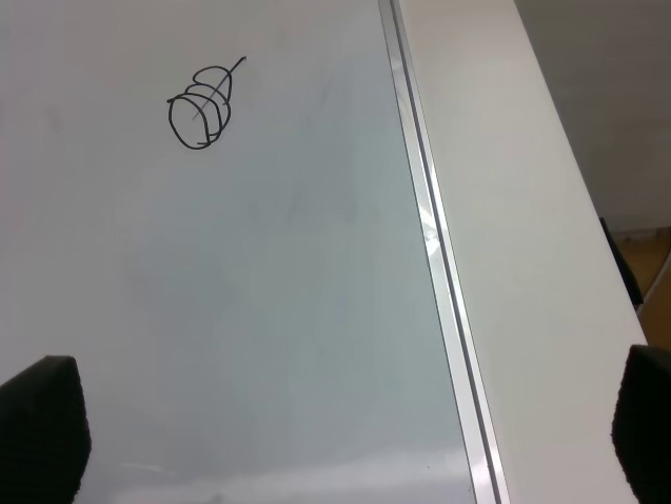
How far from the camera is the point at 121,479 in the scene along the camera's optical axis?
0.34 m

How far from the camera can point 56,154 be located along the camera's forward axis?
0.45m

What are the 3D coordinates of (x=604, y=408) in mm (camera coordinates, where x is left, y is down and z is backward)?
(-151, 88, -360)

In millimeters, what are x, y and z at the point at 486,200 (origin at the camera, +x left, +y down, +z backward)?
(-104, -35, -440)

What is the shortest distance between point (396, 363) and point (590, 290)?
0.438 feet

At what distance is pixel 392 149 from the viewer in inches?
18.05

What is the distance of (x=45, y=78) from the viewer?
49.1 centimetres

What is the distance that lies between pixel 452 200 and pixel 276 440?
200 mm

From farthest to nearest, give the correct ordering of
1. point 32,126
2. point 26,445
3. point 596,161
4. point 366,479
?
point 596,161 > point 32,126 > point 366,479 > point 26,445

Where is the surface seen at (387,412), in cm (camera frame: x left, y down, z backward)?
(-2.9, 9.1, -35.9)

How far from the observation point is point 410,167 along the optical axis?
0.45 metres

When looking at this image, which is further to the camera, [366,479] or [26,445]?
[366,479]

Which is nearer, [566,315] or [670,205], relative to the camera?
[566,315]

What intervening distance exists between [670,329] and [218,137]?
1.07m

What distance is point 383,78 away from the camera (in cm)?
49.3

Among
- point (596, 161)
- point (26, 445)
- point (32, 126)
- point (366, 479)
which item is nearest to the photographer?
point (26, 445)

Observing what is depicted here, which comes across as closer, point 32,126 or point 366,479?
point 366,479

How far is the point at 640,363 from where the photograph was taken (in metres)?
0.11

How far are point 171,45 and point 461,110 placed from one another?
9.25 inches

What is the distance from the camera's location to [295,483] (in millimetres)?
337

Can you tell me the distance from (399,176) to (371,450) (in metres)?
0.19

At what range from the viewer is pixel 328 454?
1.134ft

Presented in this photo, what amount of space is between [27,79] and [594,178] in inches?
28.42
